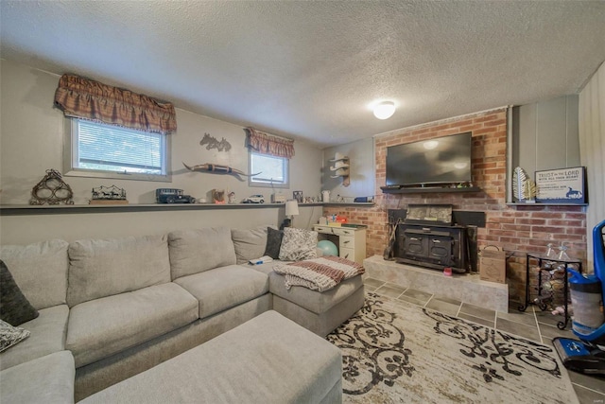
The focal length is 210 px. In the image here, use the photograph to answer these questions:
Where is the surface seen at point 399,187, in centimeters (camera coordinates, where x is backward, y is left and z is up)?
(-331, -153, 22)

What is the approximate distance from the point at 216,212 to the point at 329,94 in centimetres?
211

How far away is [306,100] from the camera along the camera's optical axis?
8.05 ft

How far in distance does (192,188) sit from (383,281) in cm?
304

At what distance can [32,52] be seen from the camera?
163 centimetres

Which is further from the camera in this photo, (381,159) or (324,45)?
(381,159)

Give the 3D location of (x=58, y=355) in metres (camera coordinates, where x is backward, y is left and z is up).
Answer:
(-1.07, 1.25, -0.79)

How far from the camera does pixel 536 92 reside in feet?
7.34

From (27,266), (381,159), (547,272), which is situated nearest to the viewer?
(27,266)

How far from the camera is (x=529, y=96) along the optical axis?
2340mm

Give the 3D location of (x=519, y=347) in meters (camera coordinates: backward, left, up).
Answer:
(-1.73, -1.79, -1.20)

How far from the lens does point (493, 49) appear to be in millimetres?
1614

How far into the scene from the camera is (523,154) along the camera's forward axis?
2.55 meters

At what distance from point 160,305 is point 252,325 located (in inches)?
31.2

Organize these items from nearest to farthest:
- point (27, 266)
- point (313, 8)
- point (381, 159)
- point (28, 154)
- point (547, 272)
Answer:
point (313, 8) < point (27, 266) < point (28, 154) < point (547, 272) < point (381, 159)

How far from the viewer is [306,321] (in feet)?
6.21

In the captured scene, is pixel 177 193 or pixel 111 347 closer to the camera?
pixel 111 347

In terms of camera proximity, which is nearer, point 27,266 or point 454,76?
point 27,266

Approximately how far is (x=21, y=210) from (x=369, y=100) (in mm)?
3448

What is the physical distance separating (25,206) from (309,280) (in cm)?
242

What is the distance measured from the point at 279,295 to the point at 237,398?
128 cm

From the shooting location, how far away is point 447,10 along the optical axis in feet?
4.24

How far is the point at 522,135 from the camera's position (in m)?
2.56
